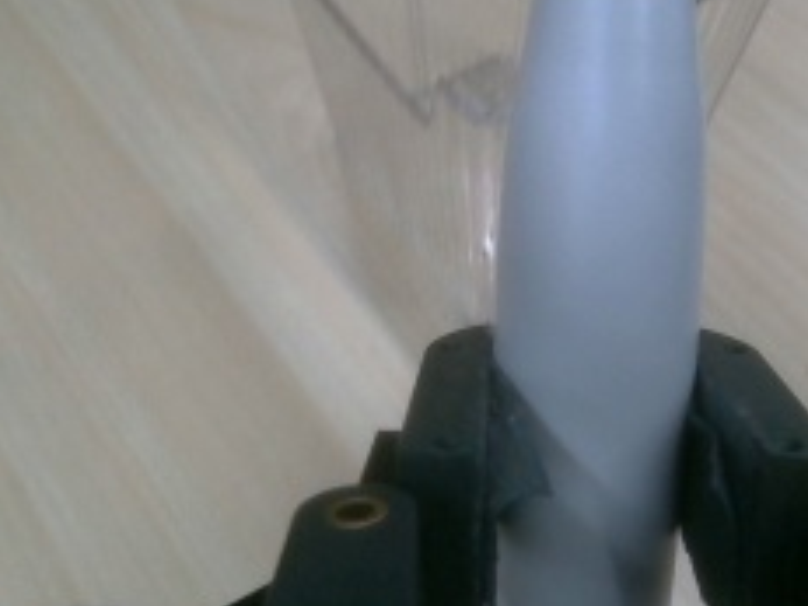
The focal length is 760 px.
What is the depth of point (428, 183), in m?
0.200
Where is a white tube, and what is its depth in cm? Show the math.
Location: (603, 173)
Edges: (497, 334), (693, 337)
Span in the image = sqrt((693 - 497)**2 + (337 - 334)**2) = 196 px
Real span ~ 2.2 cm
Depth = focal length * real span / span in the image = 760 * 2.2 / 196 = 8.5 cm
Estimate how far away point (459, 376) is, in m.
0.088
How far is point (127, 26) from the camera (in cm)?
29.7
